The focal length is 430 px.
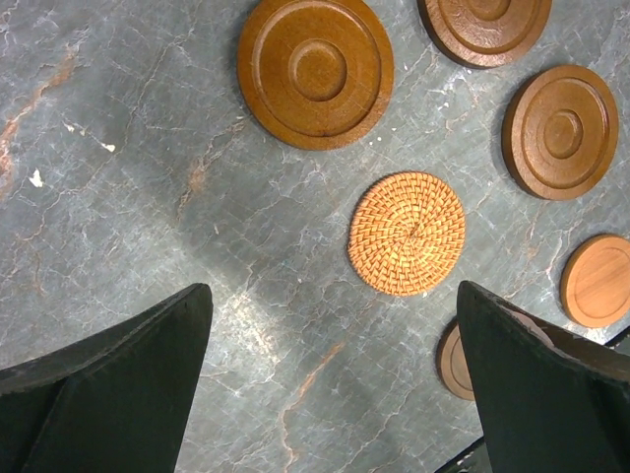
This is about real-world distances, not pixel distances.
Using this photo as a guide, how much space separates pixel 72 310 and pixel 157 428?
226 millimetres

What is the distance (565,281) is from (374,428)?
0.216 meters

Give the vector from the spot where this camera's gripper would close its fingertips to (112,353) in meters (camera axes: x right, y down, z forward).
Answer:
(-0.047, 0.005, -0.061)

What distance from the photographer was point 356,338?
1.128ft

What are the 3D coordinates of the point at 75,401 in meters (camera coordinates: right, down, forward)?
(-0.040, 0.028, 0.073)

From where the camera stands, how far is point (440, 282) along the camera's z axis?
351 millimetres

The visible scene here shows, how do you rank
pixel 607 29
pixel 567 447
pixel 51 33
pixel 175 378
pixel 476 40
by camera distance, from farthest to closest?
pixel 607 29 > pixel 476 40 > pixel 51 33 > pixel 175 378 > pixel 567 447

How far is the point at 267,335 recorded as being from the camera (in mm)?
327

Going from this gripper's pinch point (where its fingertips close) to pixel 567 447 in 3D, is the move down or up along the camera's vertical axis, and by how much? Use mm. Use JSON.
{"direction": "down", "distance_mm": 20}

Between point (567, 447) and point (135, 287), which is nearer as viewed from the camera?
point (567, 447)

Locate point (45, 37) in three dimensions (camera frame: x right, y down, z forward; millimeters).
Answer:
(-161, -119, 262)

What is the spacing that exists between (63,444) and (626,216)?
460 millimetres

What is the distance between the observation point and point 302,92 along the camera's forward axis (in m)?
0.293

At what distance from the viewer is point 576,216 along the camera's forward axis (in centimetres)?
36.9

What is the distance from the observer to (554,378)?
0.080 m

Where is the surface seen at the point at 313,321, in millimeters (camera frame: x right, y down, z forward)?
(-1, 66, 333)

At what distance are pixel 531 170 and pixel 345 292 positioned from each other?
0.182 m

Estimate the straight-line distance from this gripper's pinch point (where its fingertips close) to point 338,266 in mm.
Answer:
180

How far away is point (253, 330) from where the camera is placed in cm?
32.4

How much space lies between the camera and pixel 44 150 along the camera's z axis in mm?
273

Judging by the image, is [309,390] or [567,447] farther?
[309,390]

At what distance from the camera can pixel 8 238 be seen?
0.911 feet

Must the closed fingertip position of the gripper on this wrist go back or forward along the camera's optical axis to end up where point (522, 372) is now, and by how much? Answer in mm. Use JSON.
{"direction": "back", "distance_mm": 55}

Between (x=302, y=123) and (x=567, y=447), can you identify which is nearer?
(x=567, y=447)

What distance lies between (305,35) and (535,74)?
19.2 centimetres

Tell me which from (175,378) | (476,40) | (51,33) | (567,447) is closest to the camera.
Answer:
(567,447)

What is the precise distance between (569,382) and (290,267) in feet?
0.836
